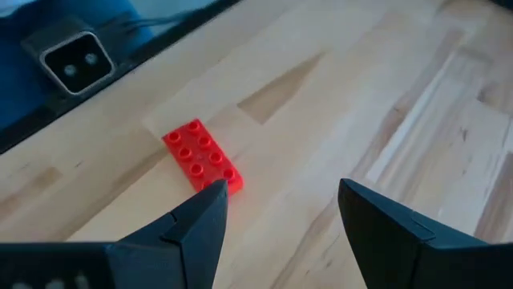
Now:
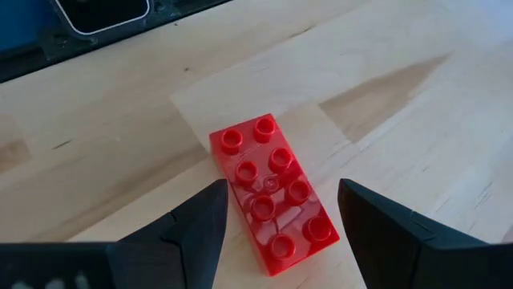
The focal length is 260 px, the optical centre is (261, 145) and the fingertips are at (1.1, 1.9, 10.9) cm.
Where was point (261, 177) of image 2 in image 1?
[193, 154]
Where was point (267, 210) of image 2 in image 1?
[198, 170]
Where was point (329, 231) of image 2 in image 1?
[233, 174]
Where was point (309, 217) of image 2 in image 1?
[223, 170]
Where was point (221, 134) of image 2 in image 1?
[167, 136]
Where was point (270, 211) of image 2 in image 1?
[200, 171]
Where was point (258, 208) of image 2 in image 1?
[193, 170]
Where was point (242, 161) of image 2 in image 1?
[181, 148]
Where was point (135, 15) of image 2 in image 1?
[106, 73]
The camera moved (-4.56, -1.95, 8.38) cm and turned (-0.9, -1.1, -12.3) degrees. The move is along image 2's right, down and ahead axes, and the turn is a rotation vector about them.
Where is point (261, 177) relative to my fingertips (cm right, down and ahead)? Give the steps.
Same point in image 1: (193, 154)
Lens distortion: small
Without the rotation = (193, 154) rotated by (0.9, 1.1, 12.3) degrees = (198, 136)
Parallax in x = 198 − 261 = -63 px
Pixels from centre = 198 − 261 = -63 px
Depth = (focal length × move right − pixels from centre × move ahead) / parallax = (260 × (-4.56) − (-63) × 8.38) / (-63) = (-1185.6 − (-527.94)) / (-63) = -657.66 / (-63) = 10.4 cm
Right of the camera = (x − centre x) × depth / focal length = (261 − 261) × 10.4 / 260 = 0.0 cm
Down from the camera = (y − centre y) × depth / focal length = (177 − 145) × 10.4 / 260 = 1.3 cm
Offset = (right, down, depth) − fingertips = (0.0, 1.3, 10.4) − (1.1, 1.9, 10.9) = (-1.1, -0.6, -0.5) cm
Between the fingers? yes
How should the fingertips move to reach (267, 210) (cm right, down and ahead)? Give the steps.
Same point in image 1: (198, 170)
Lens distortion: small
Without the rotation = (198, 170) rotated by (0.9, 1.1, 12.3) degrees = (200, 152)
Parallax in x = 200 − 267 = -67 px
Pixels from centre = 200 − 261 = -61 px
Depth = (focal length × move right − pixels from centre × move ahead) / parallax = (260 × (-4.56) − (-61) × 8.38) / (-67) = (-1185.6 − (-511.18)) / (-67) = -674.42 / (-67) = 10.1 cm
Right of the camera = (x − centre x) × depth / focal length = (267 − 261) × 10.1 / 260 = 0.2 cm
Down from the camera = (y − centre y) × depth / focal length = (210 − 145) × 10.1 / 260 = 2.5 cm
Offset = (right, down, depth) − fingertips = (0.2, 2.5, 10.1) − (1.1, 1.9, 10.9) = (-0.9, 0.6, -0.8) cm
Between the fingers? yes
